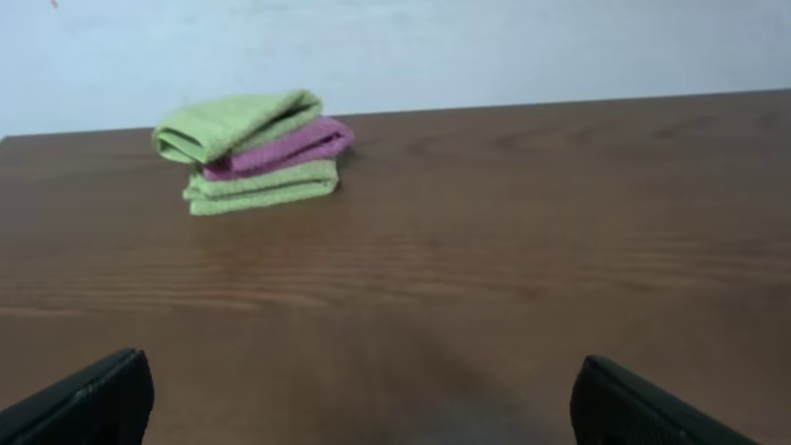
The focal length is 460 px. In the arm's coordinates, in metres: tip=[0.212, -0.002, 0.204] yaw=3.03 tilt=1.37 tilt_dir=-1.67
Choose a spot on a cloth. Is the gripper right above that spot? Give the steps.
Cloth: pixel (223, 126)
Where the gripper would land: below the image
Gap right in the image: about -0.137 m
Gap up in the image: about 0.346 m
Image right, in the arm's axes = (cos(yaw), sin(yaw)) = (cos(3.03), sin(3.03)) = (-0.994, 0.111)
Image up, in the arm's axes = (-sin(yaw), cos(yaw)) = (-0.111, -0.994)
Move = gap right * image right + gap up * image up = -0.137 * (-0.994, 0.111) + 0.346 * (-0.111, -0.994) = (0.098, -0.359) m
Target = tip + move = (0.212, -0.002) + (0.098, -0.359) = (0.310, -0.361) m
Length of the move = sqrt(0.098^2 + (-0.359)^2) = 0.372 m
Lined up (within 0.02 m)? 0.372 >= 0.02, so no
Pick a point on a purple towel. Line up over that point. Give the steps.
Purple towel: pixel (323, 135)
Where the gripper would land: below the image
Gap right in the image: about -0.046 m
Gap up in the image: about 0.386 m
Image right, in the arm's axes = (cos(yaw), sin(yaw)) = (cos(3.03), sin(3.03)) = (-0.994, 0.111)
Image up, in the arm's axes = (-sin(yaw), cos(yaw)) = (-0.111, -0.994)
Move = gap right * image right + gap up * image up = -0.046 * (-0.994, 0.111) + 0.386 * (-0.111, -0.994) = (0.003, -0.389) m
Target = tip + move = (0.212, -0.002) + (0.003, -0.389) = (0.215, -0.391) m
Length of the move = sqrt(0.003^2 + (-0.389)^2) = 0.389 m
Lined up before moving (within 0.02 m)? 0.389 >= 0.02, so no
